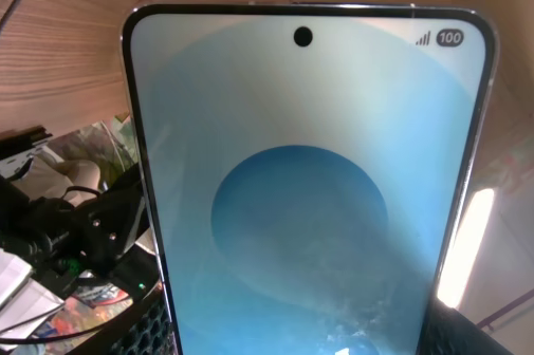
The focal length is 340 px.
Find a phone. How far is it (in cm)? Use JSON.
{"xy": [307, 104], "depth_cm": 6.9}
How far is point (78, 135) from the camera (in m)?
2.112
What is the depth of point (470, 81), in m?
0.067
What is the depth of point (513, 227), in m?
2.430
